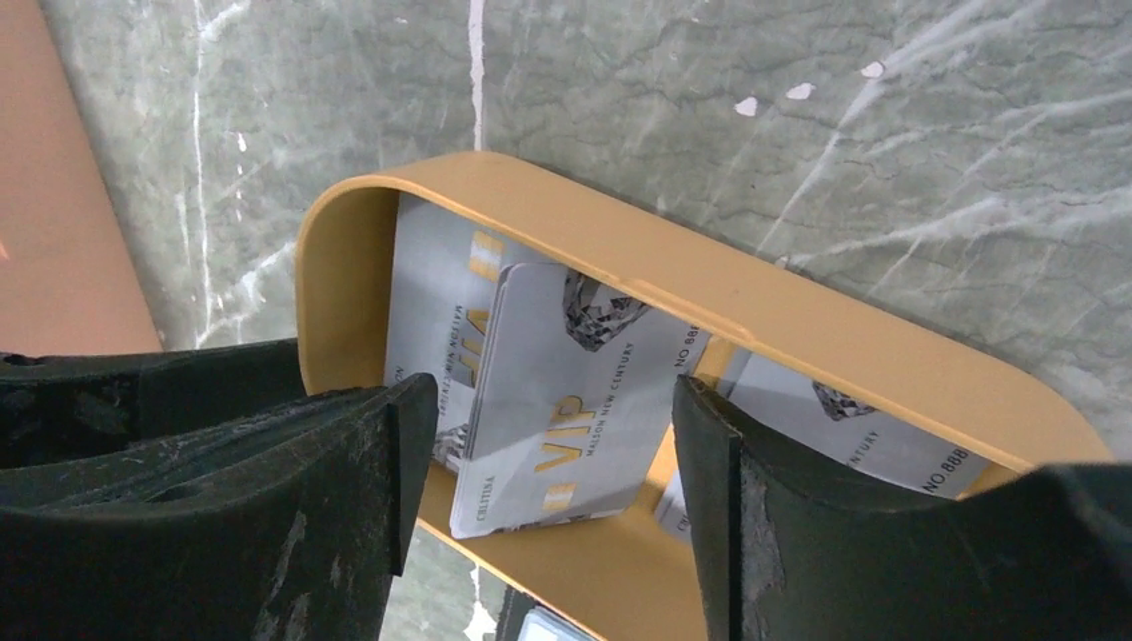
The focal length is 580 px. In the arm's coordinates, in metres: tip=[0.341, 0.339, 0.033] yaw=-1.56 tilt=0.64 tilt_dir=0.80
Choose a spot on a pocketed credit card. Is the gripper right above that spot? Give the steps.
Pocketed credit card: at (592, 353)
Going straight down, the gripper lands at: (554, 390)
Error right in the image ≈ 0.009 m
Error up in the image ≈ 0.012 m
Image right, in the arm's axes = (cos(yaw), sin(yaw)) = (cos(-1.56), sin(-1.56)) = (0.011, -1.000)
Image up, in the arm's axes = (-sin(yaw), cos(yaw)) = (1.000, 0.011)
Move = error right · image right + error up · image up = 0.009 · (0.011, -1.000) + 0.012 · (1.000, 0.011) = (0.012, -0.009) m
Target = tip + move = (0.341, 0.339) + (0.012, -0.009) = (0.353, 0.330) m
Length of the move = √(0.012² + (-0.009)²) = 0.015 m
Lined up (within 0.02 m)? 0.015 < 0.02, so yes
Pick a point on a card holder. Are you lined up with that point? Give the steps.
Card holder: at (606, 568)
Going straight down, the gripper lands at: (554, 390)
Error right in the image ≈ 0.015 m
Error up in the image ≈ -0.056 m
Image right, in the arm's axes = (cos(yaw), sin(yaw)) = (cos(-1.56), sin(-1.56)) = (0.011, -1.000)
Image up, in the arm's axes = (-sin(yaw), cos(yaw)) = (1.000, 0.011)
Move = error right · image right + error up · image up = 0.015 · (0.011, -1.000) + (-0.056) · (1.000, 0.011) = (-0.056, -0.016) m
Target = tip + move = (0.341, 0.339) + (-0.056, -0.016) = (0.285, 0.323) m
Length of the move = √((-0.056)² + (-0.016)²) = 0.058 m
Lined up (within 0.02 m)? 0.058 ≥ 0.02, so no
